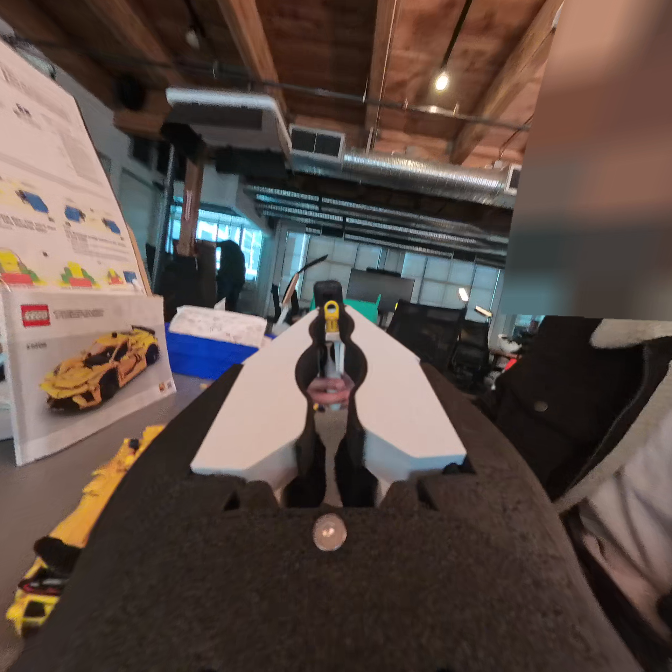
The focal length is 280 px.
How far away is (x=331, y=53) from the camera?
114.89 inches

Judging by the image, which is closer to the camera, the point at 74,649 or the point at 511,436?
the point at 74,649

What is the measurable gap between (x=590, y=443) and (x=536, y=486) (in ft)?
1.205

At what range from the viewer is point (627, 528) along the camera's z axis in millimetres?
314

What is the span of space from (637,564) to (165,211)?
112.5cm

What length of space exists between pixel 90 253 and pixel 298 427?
57.2 cm

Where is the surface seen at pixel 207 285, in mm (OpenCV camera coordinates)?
(-2137, -846, 4685)

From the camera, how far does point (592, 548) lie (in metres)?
0.339

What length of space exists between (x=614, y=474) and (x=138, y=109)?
240.05 inches

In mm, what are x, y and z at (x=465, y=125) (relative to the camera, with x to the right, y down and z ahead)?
(1619, -2636, 3530)

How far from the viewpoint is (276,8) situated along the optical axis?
2.581 m

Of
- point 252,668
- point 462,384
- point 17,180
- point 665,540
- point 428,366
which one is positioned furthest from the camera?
point 462,384

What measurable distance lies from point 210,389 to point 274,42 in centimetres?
423.0

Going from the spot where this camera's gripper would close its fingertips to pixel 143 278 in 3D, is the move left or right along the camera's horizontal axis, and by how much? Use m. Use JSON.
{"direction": "left", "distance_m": 0.391}

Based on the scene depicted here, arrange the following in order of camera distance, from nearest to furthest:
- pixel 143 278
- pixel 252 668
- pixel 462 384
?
1. pixel 252 668
2. pixel 143 278
3. pixel 462 384

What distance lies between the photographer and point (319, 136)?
11.055ft

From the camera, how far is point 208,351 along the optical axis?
65.6cm

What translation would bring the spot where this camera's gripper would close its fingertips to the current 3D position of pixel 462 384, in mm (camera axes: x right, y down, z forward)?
(1814, 715, 3890)

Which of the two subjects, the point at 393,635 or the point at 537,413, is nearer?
the point at 393,635

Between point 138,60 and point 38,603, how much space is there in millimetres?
4694

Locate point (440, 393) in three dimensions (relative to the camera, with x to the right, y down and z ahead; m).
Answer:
(0.031, 0.017, 0.084)

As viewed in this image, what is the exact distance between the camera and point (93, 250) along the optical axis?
469 mm

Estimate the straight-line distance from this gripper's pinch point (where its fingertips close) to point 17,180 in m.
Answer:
0.515

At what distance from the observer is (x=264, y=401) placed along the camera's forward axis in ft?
0.265

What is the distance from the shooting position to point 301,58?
3.053 meters

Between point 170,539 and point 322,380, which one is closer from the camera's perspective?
point 170,539

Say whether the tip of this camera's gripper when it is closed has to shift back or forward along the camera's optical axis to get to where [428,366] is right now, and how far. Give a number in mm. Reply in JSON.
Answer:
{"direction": "back", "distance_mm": 58}
